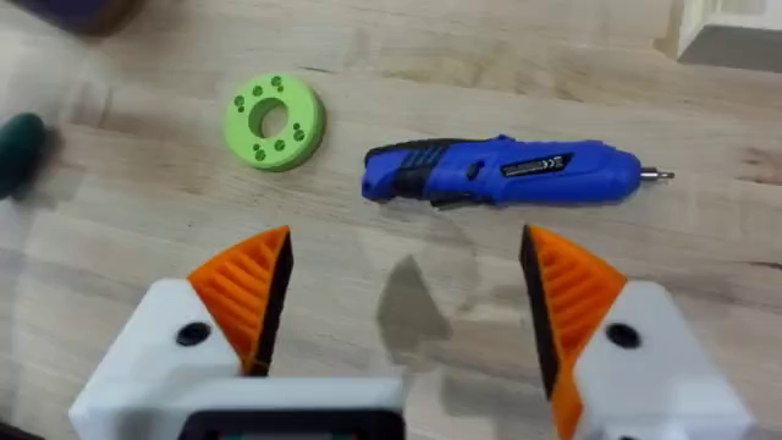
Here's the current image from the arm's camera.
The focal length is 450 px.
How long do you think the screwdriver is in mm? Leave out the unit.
201
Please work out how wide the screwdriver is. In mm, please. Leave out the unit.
45
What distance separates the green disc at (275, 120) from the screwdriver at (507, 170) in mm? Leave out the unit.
217
